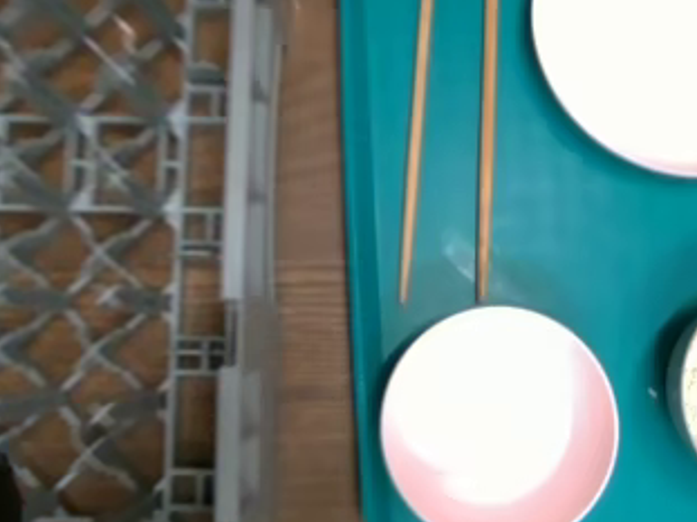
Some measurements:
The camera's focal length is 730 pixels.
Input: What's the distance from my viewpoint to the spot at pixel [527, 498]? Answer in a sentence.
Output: Relative to the camera, the spot at pixel [527, 498] sits at a depth of 391 mm.
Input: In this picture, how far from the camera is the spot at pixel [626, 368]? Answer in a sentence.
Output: The spot at pixel [626, 368] has a depth from the camera of 414 mm.
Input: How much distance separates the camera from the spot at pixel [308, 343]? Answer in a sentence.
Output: The z-distance from the camera to the spot at pixel [308, 343] is 420 mm.
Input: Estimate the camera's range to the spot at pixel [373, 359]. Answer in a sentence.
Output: Seen from the camera, the spot at pixel [373, 359] lies at a depth of 408 mm.
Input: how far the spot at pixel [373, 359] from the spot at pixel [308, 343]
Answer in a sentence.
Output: Going straight from the spot at pixel [373, 359] to the spot at pixel [308, 343] covers 39 mm.
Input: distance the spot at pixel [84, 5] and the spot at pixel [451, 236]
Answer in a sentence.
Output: The vector from the spot at pixel [84, 5] to the spot at pixel [451, 236] has a length of 256 mm.
